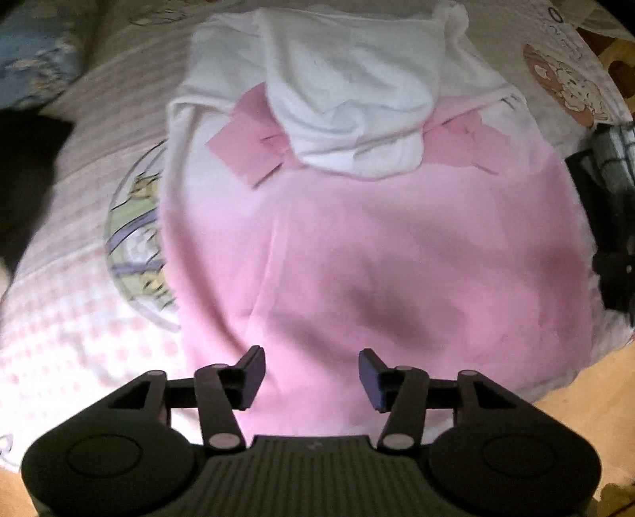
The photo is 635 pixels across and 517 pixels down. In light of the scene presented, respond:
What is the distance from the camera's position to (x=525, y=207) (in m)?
0.285

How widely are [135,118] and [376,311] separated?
16.11 inches

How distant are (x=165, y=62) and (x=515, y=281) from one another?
56.3 cm

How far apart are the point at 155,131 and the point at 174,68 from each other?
11.6 cm

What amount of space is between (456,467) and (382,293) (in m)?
0.243

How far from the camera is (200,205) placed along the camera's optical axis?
0.991 ft

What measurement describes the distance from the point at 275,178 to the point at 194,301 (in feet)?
0.496

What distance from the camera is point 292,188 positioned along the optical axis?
295mm

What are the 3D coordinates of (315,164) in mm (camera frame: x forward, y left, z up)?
(293, 2, 95)

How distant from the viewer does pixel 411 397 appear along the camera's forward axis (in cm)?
7.9

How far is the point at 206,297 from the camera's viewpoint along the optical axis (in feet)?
0.948

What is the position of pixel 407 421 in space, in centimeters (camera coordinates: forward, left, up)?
(6.6, -2.3, -4.1)

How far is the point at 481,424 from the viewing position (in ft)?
0.188

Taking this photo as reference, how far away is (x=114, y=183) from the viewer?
0.321 meters

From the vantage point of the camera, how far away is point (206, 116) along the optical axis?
0.316 m

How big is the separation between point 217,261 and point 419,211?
21.2 centimetres

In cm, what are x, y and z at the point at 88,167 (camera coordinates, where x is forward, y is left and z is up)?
(32.8, 33.6, 14.2)

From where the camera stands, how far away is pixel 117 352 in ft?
0.959
